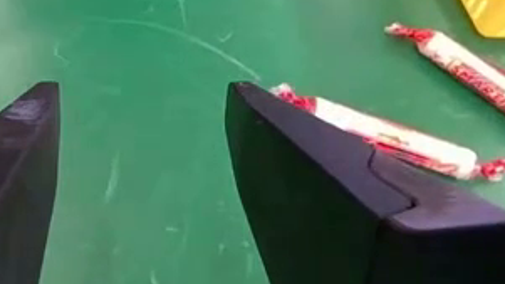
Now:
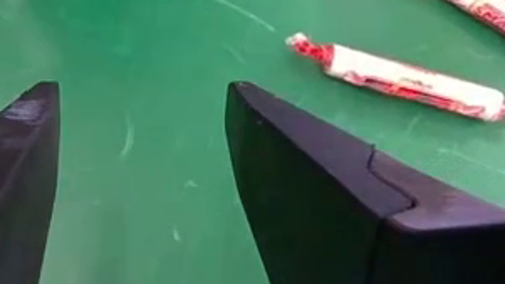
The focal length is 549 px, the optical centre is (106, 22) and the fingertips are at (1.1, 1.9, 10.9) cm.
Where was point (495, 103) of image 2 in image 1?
[468, 162]
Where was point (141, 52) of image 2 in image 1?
[130, 93]
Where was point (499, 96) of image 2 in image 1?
[472, 156]
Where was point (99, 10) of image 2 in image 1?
[92, 50]
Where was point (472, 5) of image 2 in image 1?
[450, 64]
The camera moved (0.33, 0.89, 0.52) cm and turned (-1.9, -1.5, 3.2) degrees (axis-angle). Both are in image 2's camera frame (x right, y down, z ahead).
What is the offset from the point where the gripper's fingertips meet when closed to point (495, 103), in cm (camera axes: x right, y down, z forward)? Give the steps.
Match in image 1: (468, 162)
Lens distortion: small
Without the rotation = (468, 162) rotated by (1.9, 1.5, -3.2) degrees = (493, 124)
Shift in y = 124 - 103 = 21 px
Pixels from centre = 124 - 22 = 102 px
Depth = (focal length * move down - pixels from centre * move ahead) / shift = (549 * 0.89 - 102 * 0.52) / 21 = (488.61 - 53.04) / 21 = 435.57 / 21 = 20.7 cm
Right of the camera ~ 14.9 cm
Down from the camera ~ 3.1 cm
From the fingertips = (right, down, depth) - fingertips = (14.9, 3.1, 20.7) - (1.1, 1.9, 10.9) = (13.8, 1.2, 9.8) cm
Would closing now pinch that exact spot? no
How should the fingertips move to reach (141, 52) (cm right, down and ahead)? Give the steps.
Match in image 1: (130, 93)
Lens distortion: small
Without the rotation = (130, 93) rotated by (1.9, 1.5, -3.2) degrees = (148, 73)
Shift in y = 73 - 52 = 21 px
Pixels from centre = 73 - 22 = 51 px
Depth = (focal length * move down - pixels from centre * move ahead) / shift = (549 * 0.89 - 51 * 0.52) / 21 = (488.61 - 26.52) / 21 = 462.09 / 21 = 22.0 cm
Right of the camera = (x - centre x) * depth / focal length = (141 - 106) * 22.0 / 549 = 1.4 cm
Down from the camera = (y - centre y) * depth / focal length = (52 - 22) * 22.0 / 549 = 1.2 cm
From the fingertips = (right, down, depth) - fingertips = (1.4, 1.2, 22.0) - (1.1, 1.9, 10.9) = (0.3, -0.7, 11.1) cm
Would closing now pinch that exact spot? no
